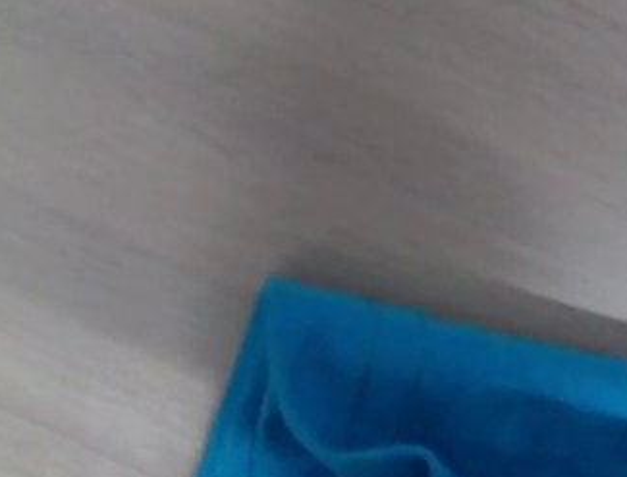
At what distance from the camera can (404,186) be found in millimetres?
102

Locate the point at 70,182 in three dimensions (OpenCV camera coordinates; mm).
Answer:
(-33, -7, 105)

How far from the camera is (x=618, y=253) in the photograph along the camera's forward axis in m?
0.103

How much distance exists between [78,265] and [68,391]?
20 mm

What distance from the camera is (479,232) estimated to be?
0.104 m

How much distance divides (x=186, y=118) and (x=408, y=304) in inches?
1.48

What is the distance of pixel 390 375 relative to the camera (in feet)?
0.353

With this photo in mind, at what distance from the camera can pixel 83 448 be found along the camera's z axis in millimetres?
118

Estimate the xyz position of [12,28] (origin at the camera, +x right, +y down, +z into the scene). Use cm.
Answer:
(-4.0, -2.7, 9.9)

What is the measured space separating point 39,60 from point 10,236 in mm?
25

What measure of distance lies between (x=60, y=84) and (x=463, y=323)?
0.062 metres

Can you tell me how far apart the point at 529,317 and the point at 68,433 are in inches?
2.76

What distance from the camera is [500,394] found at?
0.108 m

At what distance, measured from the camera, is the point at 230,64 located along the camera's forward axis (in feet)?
0.324

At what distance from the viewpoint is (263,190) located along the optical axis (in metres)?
0.103

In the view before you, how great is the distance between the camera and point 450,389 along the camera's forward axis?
0.108 meters

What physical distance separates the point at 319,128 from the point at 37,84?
3.8 cm

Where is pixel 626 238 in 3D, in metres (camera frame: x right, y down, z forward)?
(0.041, 0.000, 0.103)

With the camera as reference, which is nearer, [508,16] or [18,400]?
[508,16]
